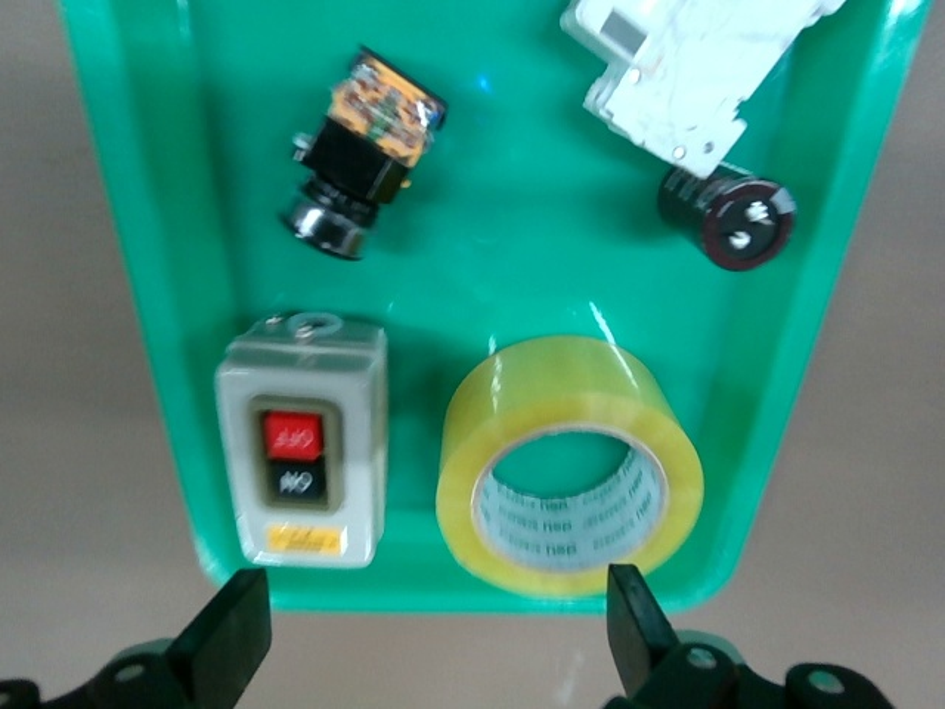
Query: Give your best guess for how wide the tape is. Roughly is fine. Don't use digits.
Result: ten centimetres
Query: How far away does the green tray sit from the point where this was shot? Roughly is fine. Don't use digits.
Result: twenty-three centimetres
